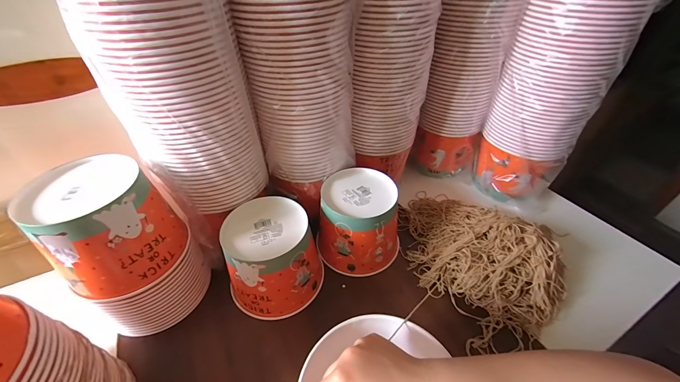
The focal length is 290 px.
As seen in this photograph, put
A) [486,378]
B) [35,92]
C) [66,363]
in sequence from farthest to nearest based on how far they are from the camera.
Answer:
[35,92] > [66,363] > [486,378]

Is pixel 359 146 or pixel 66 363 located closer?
pixel 66 363

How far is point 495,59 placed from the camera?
49.9 cm

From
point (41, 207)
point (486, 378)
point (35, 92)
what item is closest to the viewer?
point (486, 378)

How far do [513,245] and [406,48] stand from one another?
1.160 ft

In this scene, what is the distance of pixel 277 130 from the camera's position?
437 mm

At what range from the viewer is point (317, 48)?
0.376 m

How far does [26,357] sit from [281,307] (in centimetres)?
27.3

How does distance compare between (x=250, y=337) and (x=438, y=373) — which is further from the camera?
(x=250, y=337)

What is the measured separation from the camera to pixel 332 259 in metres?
0.521

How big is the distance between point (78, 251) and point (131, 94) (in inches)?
7.48

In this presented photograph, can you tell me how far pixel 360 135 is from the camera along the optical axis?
1.794ft

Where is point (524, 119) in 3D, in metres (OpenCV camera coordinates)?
(0.335, -0.130, 0.519)

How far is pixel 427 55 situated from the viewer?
45.9 cm

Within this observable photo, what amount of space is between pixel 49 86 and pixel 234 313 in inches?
16.62

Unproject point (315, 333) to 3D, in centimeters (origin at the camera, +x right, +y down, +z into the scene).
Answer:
(-3.9, 22.6, 45.2)

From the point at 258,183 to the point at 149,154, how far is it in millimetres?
155

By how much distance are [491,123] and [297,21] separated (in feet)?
1.435

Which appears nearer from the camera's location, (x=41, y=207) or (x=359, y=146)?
(x=41, y=207)

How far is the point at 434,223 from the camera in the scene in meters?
0.571

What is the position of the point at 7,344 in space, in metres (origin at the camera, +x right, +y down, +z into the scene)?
(-0.287, 0.132, 0.247)

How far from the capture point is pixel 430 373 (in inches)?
9.47

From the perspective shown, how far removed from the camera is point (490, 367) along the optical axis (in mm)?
242
